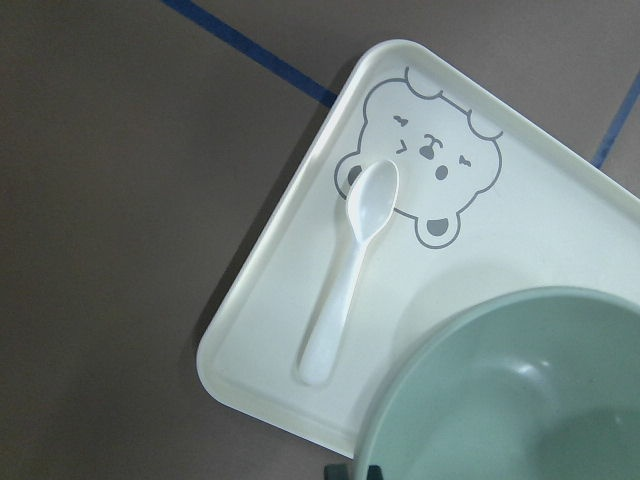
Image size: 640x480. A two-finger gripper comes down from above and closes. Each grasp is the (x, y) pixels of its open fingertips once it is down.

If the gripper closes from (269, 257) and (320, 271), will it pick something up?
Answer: No

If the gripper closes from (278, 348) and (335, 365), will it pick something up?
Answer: No

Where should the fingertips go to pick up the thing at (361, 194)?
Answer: [[299, 264], [386, 277]]

